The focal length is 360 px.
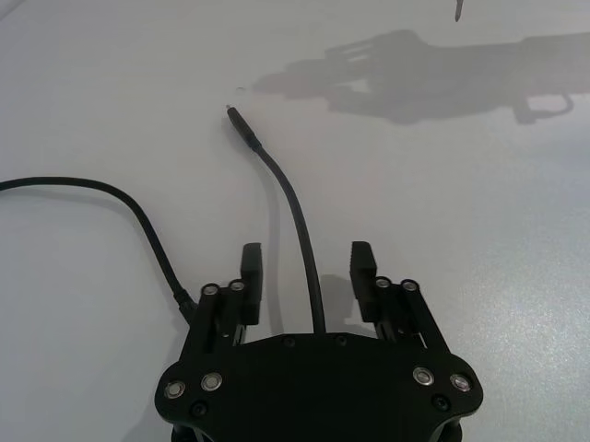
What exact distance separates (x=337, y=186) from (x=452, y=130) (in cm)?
8.5

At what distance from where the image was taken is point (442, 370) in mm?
97

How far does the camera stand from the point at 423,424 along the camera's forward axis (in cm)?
8.4

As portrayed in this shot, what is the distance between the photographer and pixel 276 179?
206mm

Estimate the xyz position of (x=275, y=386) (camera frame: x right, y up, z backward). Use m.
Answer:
(-0.006, -0.045, -0.094)

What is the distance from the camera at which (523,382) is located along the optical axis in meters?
0.152

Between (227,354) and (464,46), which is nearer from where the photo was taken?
(227,354)

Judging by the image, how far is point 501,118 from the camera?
0.750 ft

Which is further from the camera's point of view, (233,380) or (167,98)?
(167,98)

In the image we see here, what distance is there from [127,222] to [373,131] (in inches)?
5.96

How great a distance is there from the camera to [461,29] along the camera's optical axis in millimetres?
283

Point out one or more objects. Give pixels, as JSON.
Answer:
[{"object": "data cable", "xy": [293, 197]}]

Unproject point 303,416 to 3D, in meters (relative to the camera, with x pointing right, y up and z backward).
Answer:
(0.002, -0.048, -0.087)

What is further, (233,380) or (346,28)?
(346,28)

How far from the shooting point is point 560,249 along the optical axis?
18.0 cm

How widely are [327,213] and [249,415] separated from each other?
121 millimetres

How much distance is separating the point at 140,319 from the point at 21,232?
0.275ft

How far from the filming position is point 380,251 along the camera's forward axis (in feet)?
0.598
